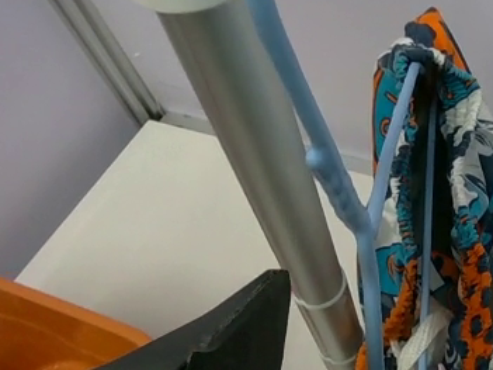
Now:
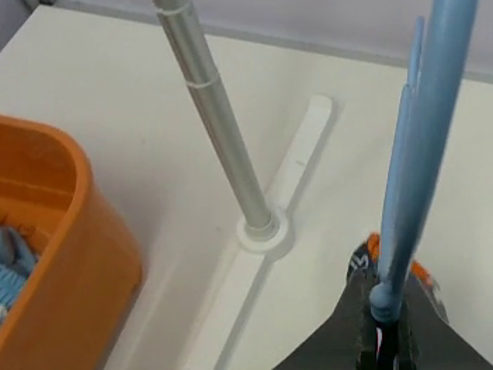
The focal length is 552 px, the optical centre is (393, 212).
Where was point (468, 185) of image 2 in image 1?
out of view
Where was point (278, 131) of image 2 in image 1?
hidden
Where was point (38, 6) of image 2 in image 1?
[147, 121]
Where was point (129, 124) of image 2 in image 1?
[229, 271]
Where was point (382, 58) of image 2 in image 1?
out of view
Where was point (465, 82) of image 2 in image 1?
out of view
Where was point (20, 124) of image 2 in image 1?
[105, 325]
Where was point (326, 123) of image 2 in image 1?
hidden
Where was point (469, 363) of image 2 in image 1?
on the gripper
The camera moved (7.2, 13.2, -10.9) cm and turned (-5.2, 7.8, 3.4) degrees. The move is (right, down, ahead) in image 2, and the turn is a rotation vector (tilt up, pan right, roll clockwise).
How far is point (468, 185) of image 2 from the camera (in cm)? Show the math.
Match in image 1: out of view, so can't triangulate
Estimated depth ≈ 61.7 cm
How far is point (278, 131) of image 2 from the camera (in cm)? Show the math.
Match in image 1: hidden, so can't triangulate
Estimated depth ≈ 66.0 cm
